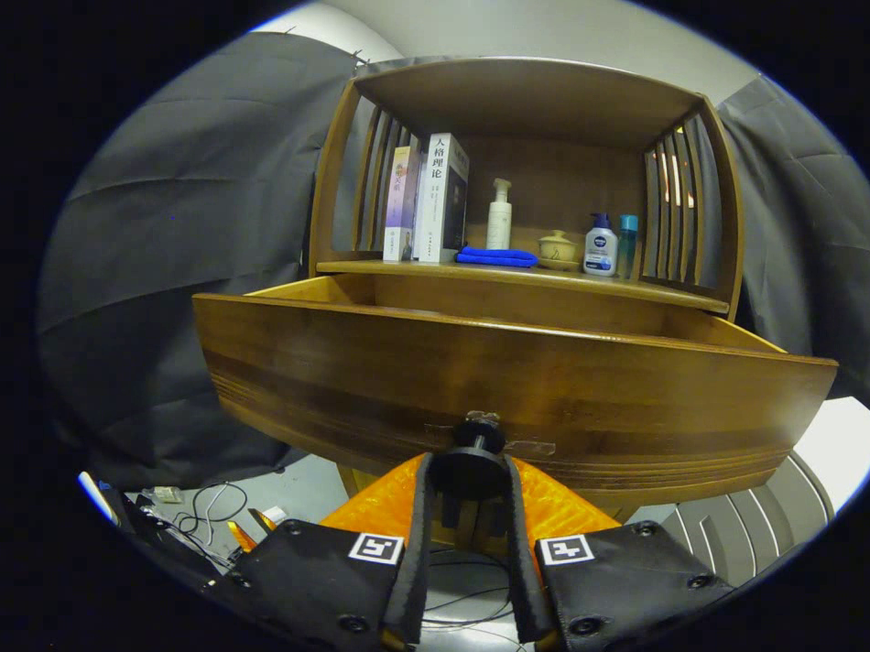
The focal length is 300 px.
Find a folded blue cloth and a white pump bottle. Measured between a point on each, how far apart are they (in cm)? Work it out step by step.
Folded blue cloth: pixel (496, 257), depth ≈ 48.2 cm
White pump bottle: pixel (499, 215), depth ≈ 51.6 cm
Difference in the image plane ≈ 11.1 cm
Depth difference = 51.6 − 48.2 = 3.4 cm
Straight-line distance = √(difference in the image plane² + depth difference²) = √(11.1² + 3.4²) = 11.6 cm
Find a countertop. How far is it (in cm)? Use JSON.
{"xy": [669, 291], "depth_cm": 29.4}
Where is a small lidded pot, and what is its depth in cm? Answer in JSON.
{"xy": [557, 247], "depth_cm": 50.1}
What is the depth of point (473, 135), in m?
0.55
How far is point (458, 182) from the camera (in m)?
0.48
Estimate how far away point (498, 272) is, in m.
0.31
